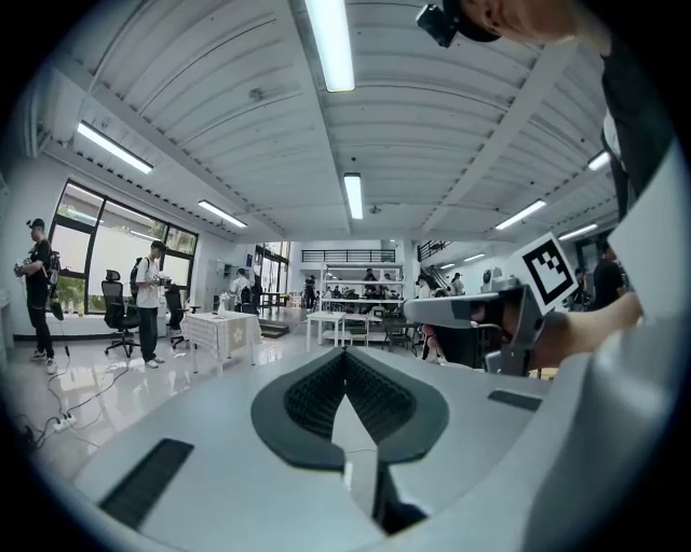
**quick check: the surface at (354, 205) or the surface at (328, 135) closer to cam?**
The surface at (328, 135)

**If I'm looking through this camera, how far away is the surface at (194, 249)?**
316 centimeters

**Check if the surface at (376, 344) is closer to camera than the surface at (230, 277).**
Yes

